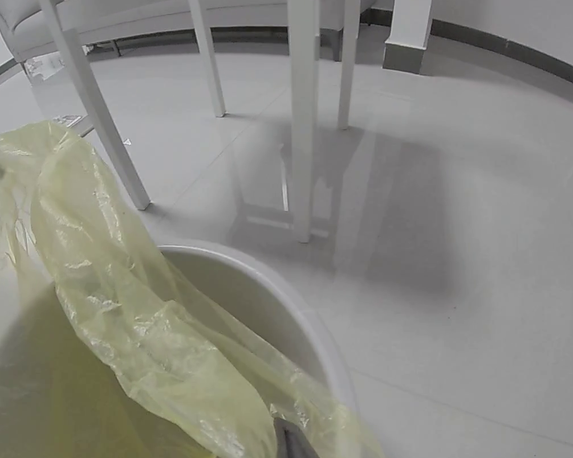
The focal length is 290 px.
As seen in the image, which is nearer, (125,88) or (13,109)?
(125,88)

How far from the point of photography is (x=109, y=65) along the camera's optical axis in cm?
136.1

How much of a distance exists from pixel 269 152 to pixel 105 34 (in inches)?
55.24

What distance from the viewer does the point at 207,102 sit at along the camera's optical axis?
2.845ft

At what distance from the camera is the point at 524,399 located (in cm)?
29.8

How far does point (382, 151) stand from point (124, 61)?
1.489 metres

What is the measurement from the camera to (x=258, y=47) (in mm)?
1221

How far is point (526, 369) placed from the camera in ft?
1.064

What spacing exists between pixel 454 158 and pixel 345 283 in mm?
438

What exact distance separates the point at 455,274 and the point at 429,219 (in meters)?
0.119

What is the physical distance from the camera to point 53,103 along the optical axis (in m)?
1.100

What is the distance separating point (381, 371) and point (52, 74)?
95.40 inches

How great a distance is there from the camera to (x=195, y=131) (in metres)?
0.748

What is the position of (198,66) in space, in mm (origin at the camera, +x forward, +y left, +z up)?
(1120, 346, 675)

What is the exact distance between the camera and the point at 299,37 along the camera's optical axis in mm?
265

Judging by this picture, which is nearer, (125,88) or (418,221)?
(418,221)

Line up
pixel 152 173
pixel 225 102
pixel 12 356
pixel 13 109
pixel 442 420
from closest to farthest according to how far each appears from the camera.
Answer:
pixel 12 356 → pixel 442 420 → pixel 152 173 → pixel 225 102 → pixel 13 109

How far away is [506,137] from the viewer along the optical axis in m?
0.716

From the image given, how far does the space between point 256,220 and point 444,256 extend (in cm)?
32.5

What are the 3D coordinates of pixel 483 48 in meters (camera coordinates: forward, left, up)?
(1.303, -1.045, 0.982)

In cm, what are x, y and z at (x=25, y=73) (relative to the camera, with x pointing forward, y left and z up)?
(185.2, 217.7, 143.2)

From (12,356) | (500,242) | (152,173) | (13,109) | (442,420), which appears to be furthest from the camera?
(13,109)

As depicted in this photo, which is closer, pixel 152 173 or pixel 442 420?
pixel 442 420
